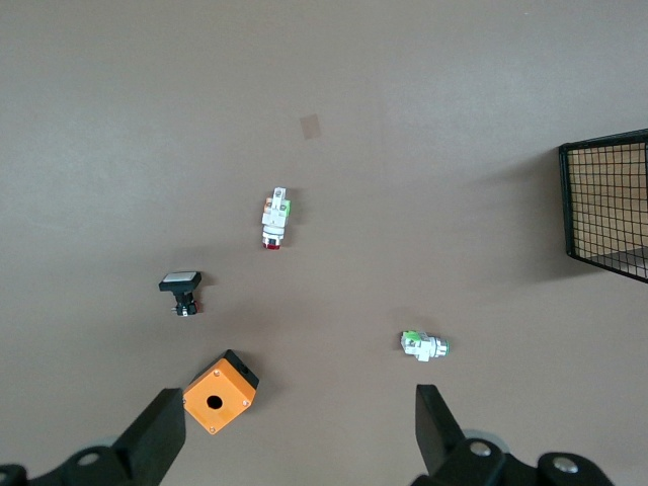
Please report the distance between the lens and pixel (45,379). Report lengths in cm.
59.8 cm
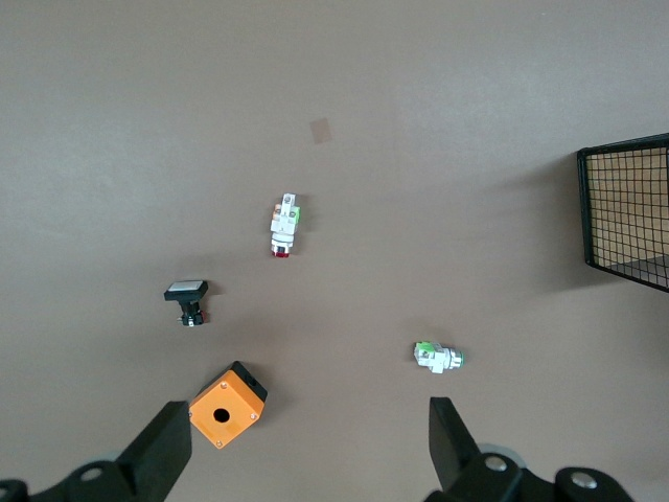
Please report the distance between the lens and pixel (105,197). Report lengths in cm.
54.3 cm
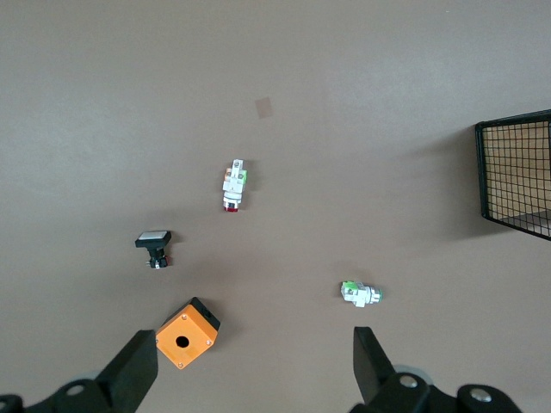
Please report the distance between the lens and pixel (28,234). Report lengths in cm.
56.8 cm
